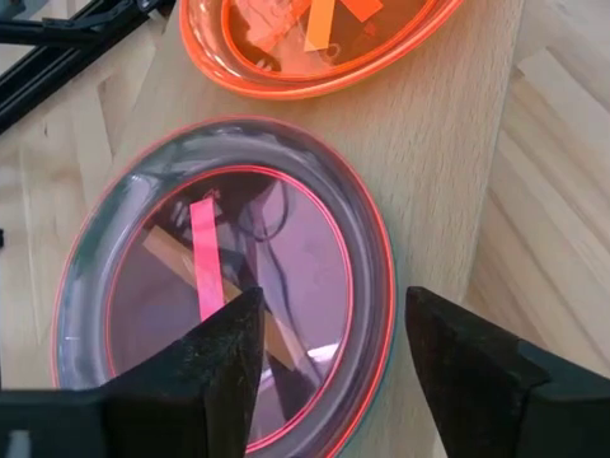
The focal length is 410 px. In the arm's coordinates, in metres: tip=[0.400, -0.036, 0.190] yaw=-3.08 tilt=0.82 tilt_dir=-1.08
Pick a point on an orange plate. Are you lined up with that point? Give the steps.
Orange plate: pixel (285, 50)
Spot straight below the gripper: (373, 320)
Offset right in the picture ~ -0.038 m
Offset up in the picture ~ 0.136 m
Picture right, in the arm's axes = (cos(yaw), sin(yaw)) = (cos(-3.08), sin(-3.08)) = (-0.998, -0.062)
Picture up, in the arm's axes = (-sin(yaw), cos(yaw)) = (0.062, -0.998)
Move = offset right * picture right + offset up * picture up = -0.038 * (-0.998, -0.062) + 0.136 * (0.062, -0.998) = (0.046, -0.133) m
Target = tip + move = (0.400, -0.036) + (0.046, -0.133) = (0.446, -0.169) m
Length of the move = sqrt(0.046**2 + (-0.133)**2) = 0.141 m
Lined up (within 0.02 m)? 0.141 >= 0.02, so no
